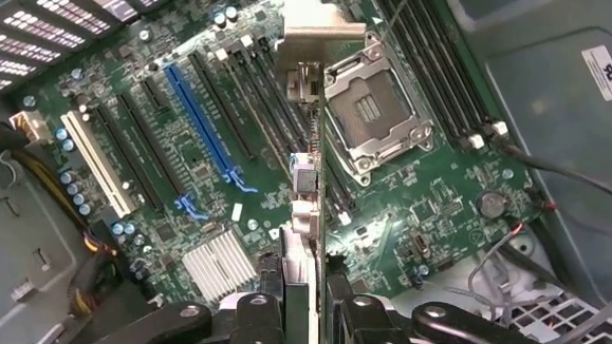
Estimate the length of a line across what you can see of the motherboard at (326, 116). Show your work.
True size ≈ 30.7 cm
Edge pixels: (102, 220), (468, 52)
Size in the image = √((468 − 102)² + (220 − 52)²) = 403 px
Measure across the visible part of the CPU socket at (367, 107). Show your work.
True size ≈ 8.3 cm
Edge pixels: (341, 61), (396, 157)
Size in the image = √((396 − 341)² + (157 − 61)²) = 111 px
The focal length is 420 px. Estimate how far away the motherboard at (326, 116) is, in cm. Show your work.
Distance = focal length × true size ÷ size in the image = 420 × 30.7 ÷ 403 = 32.0 cm
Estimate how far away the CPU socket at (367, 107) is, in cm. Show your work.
Distance = focal length × true size ÷ size in the image = 420 × 8.3 ÷ 111 = 31.4 cm
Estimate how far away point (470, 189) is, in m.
0.32
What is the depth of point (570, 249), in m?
0.33
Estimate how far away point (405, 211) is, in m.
0.32
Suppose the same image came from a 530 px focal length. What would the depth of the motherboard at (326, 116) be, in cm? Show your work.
Distance = focal length × true size ÷ size in the image = 530 × 30.7 ÷ 403 = 40.4 cm
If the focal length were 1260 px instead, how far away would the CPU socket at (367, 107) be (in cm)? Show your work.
Distance = focal length × true size ÷ size in the image = 1260 × 8.3 ÷ 111 = 94.2 cm
